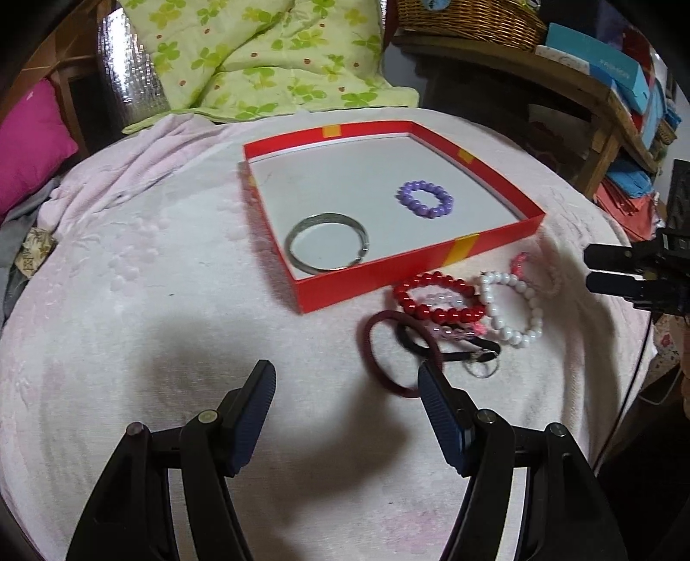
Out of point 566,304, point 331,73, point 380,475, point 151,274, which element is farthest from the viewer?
point 331,73

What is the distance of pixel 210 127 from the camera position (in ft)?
1.368

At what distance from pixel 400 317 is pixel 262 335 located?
0.089 metres

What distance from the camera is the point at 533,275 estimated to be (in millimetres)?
193

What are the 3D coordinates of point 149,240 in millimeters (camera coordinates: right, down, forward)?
(-213, -61, 227)

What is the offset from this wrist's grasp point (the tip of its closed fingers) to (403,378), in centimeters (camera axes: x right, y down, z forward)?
(3.5, 1.3, 1.7)

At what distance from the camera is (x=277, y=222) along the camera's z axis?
8.71 inches

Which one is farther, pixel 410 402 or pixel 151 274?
pixel 151 274

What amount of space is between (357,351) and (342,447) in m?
0.058

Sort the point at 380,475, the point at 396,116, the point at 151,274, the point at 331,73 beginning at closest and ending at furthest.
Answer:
1. the point at 380,475
2. the point at 151,274
3. the point at 396,116
4. the point at 331,73

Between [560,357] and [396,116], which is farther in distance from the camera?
[396,116]

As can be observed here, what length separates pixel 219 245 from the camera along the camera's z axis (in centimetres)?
22.0

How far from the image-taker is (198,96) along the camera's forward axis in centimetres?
54.0

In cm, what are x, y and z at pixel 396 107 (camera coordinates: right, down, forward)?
(13.7, -49.5, 55.5)

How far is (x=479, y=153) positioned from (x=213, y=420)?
50.2cm

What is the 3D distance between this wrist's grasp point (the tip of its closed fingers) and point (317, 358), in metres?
0.030

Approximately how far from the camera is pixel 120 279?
194 mm

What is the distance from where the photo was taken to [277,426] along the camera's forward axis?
0.131 metres

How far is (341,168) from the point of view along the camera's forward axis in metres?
0.279

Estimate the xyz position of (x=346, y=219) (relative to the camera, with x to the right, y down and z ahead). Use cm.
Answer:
(0.1, -6.4, 21.6)

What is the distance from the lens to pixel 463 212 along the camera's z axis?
239 mm

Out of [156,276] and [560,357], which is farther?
[156,276]

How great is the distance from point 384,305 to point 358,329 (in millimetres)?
25

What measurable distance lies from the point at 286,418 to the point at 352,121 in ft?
1.703

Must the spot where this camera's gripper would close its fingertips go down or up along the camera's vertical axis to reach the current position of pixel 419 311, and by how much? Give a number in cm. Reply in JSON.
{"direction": "up", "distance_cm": 2.6}

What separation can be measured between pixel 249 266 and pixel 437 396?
0.560 feet

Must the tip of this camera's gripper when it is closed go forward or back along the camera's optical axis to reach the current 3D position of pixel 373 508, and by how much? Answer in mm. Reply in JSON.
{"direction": "back", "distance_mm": 25}
